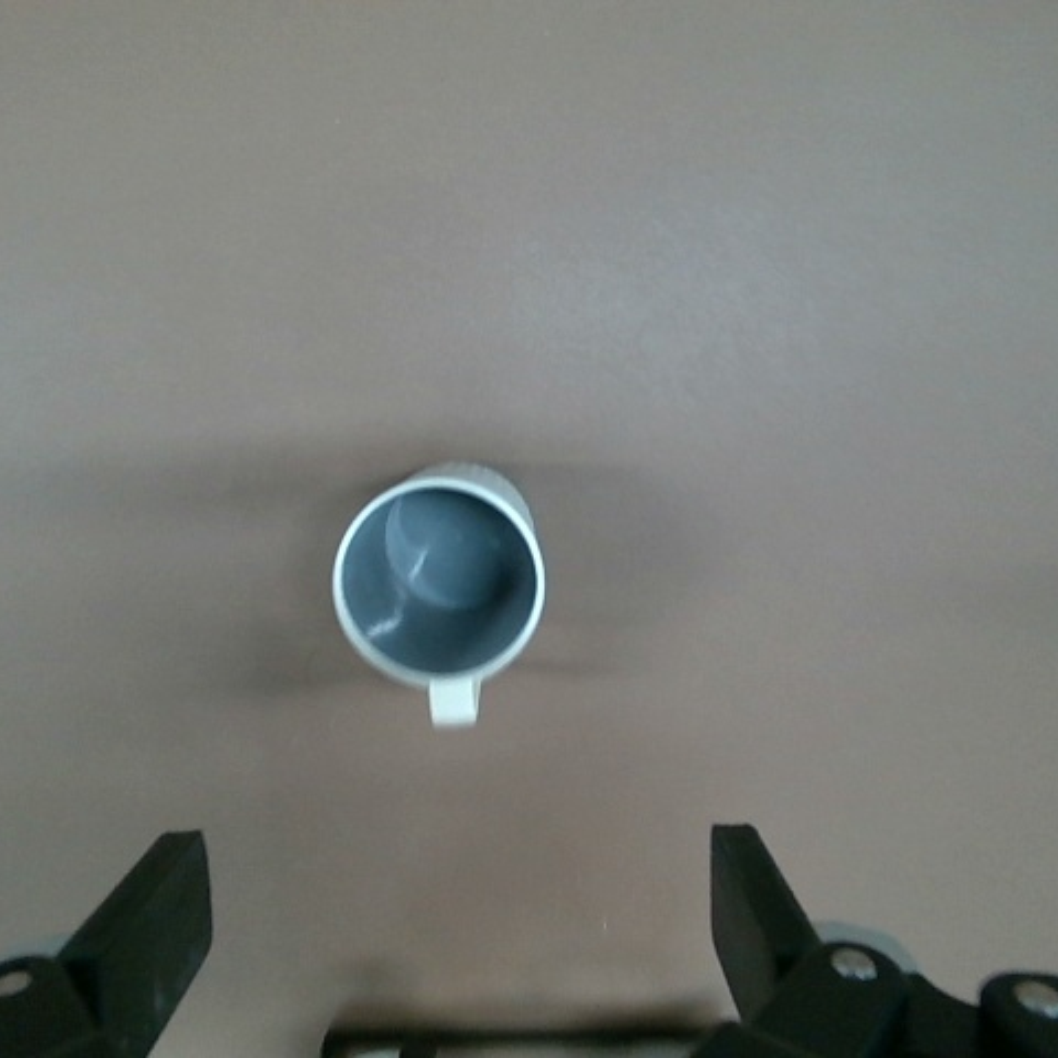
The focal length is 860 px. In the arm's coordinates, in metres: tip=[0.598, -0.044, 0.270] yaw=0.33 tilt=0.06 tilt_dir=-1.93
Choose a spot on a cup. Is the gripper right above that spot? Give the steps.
Cup: at (439, 567)
Spot straight below the gripper: (509, 568)
Error right in the image ≈ -0.035 m
Error up in the image ≈ 0.000 m
Image right, in the arm's axes = (cos(yaw), sin(yaw)) = (cos(0.33), sin(0.33)) = (0.946, 0.324)
Image up, in the arm's axes = (-sin(yaw), cos(yaw)) = (-0.324, 0.946)
Move = error right × image right + error up × image up = -0.035 × (0.946, 0.324) + 0.000 × (-0.324, 0.946) = (-0.033, -0.011) m
Target = tip + move = (0.598, -0.044) + (-0.033, -0.011) = (0.565, -0.055) m
Distance to move = √((-0.033)² + (-0.011)²) = 0.035 m
Lined up (within 0.02 m)? 0.035 ≥ 0.02, so no
